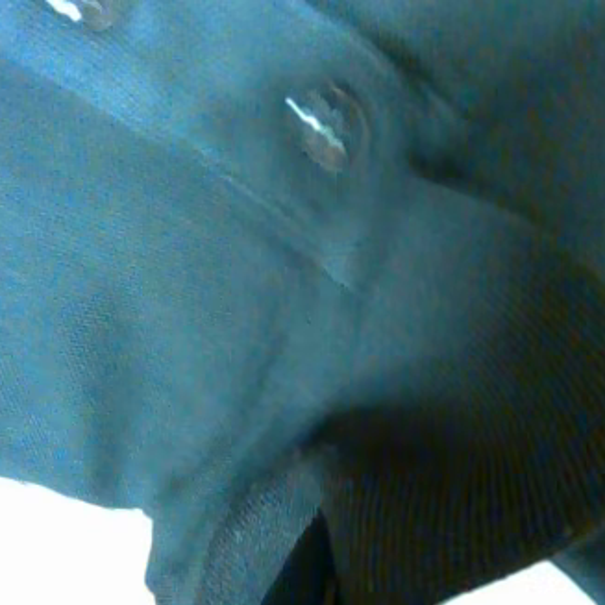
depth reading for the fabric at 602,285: 92 millimetres
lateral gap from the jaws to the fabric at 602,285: right by 40 millimetres
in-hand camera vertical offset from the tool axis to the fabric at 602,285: up by 39 millimetres
